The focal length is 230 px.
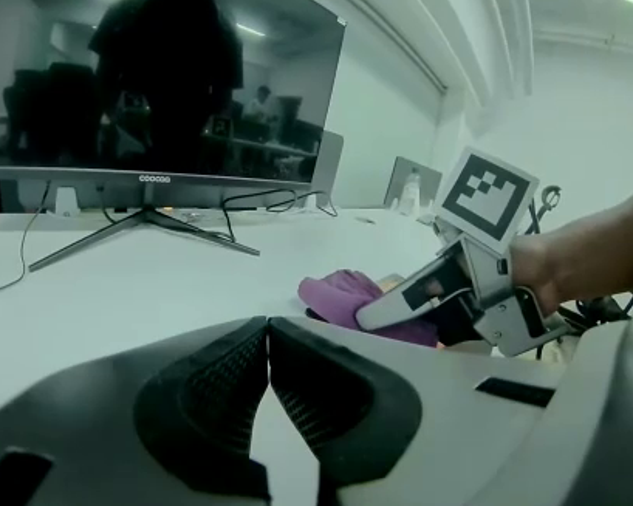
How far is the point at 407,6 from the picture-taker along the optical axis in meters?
0.800

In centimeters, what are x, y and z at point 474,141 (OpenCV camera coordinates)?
(186.4, -116.1, 232.8)

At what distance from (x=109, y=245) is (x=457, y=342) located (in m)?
0.448

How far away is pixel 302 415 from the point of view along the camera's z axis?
9.5cm

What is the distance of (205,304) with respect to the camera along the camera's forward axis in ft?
0.806

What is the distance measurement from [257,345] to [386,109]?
4.999 feet

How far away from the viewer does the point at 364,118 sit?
44.91 inches

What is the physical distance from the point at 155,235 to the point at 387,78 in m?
1.471

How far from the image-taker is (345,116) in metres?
1.038

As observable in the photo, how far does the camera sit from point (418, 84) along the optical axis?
1.424 meters

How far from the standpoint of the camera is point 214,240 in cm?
36.7

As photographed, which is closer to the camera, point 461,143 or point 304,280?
point 304,280

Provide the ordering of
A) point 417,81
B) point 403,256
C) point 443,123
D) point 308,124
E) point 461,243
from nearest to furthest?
point 461,243
point 308,124
point 403,256
point 417,81
point 443,123

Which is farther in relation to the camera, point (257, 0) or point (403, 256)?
point (403, 256)

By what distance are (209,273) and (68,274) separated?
0.182m

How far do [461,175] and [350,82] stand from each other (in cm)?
109.5

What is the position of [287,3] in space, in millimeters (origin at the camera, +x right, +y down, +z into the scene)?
(-24, -389, 241)

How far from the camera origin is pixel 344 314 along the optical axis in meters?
0.247

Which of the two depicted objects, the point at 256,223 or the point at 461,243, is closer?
the point at 461,243

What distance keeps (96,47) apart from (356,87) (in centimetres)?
116.3

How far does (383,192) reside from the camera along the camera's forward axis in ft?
5.227

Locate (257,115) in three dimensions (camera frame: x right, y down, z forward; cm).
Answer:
(-8.7, -21.8, 31.8)

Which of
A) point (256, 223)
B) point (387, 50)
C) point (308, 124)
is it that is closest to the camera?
point (308, 124)
